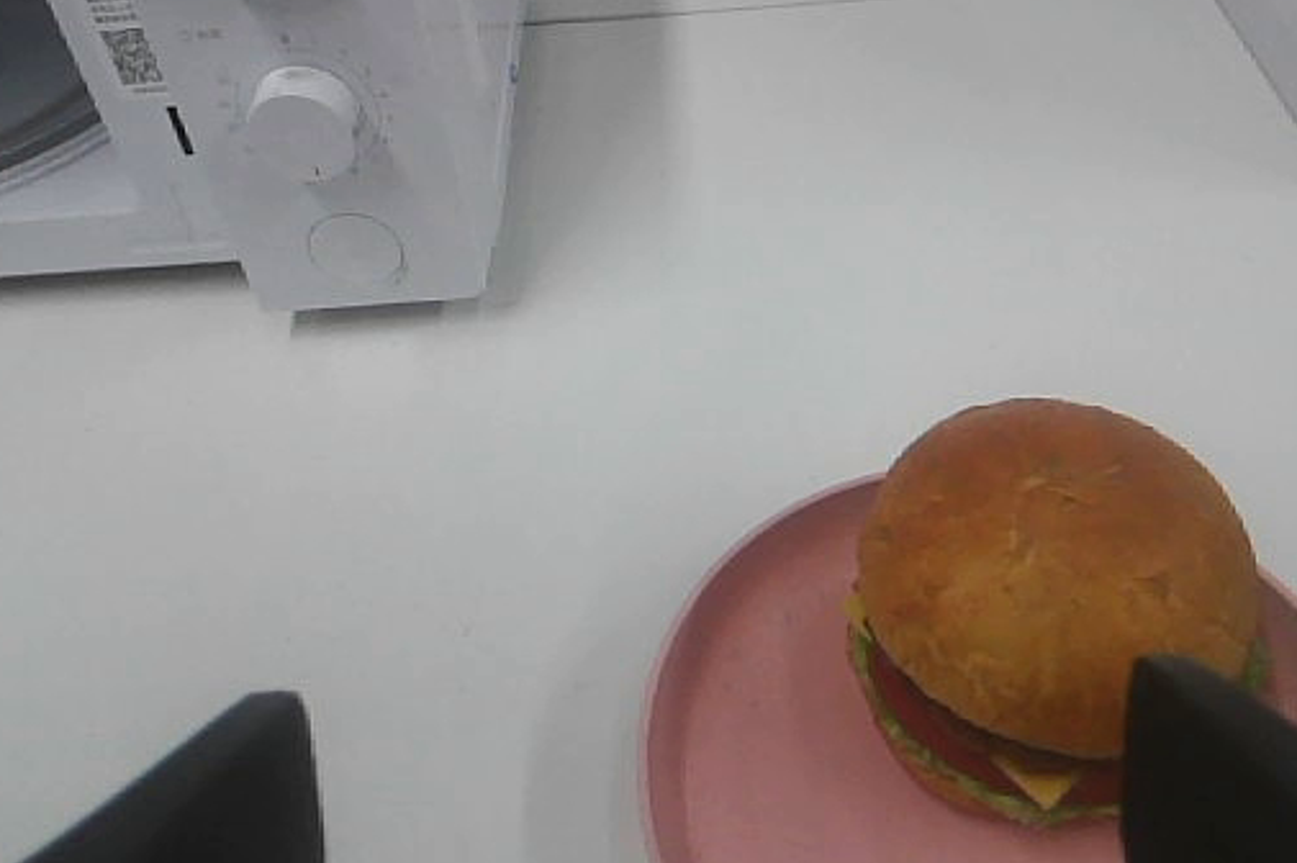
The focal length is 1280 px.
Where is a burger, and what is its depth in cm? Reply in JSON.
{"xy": [1046, 543], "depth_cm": 31.2}
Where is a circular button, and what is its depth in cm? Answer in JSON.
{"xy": [304, 114], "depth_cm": 43.7}
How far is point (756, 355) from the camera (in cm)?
50.8
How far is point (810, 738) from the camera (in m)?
0.38
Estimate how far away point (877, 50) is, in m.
0.66
